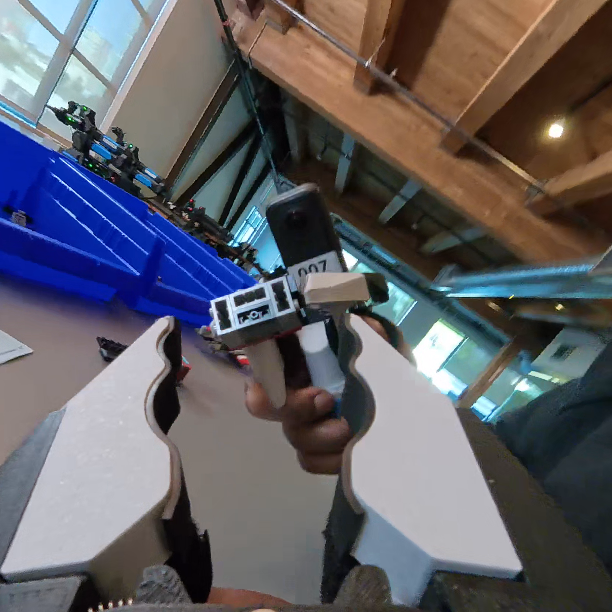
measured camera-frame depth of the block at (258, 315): 16.4 cm.
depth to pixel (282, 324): 16.7 cm.
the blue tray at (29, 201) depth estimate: 59.2 cm.
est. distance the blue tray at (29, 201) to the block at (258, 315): 60.2 cm.
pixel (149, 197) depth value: 331.1 cm.
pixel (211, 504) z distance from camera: 26.1 cm.
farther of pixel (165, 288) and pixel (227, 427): Pixel (165, 288).
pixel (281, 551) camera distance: 26.5 cm.
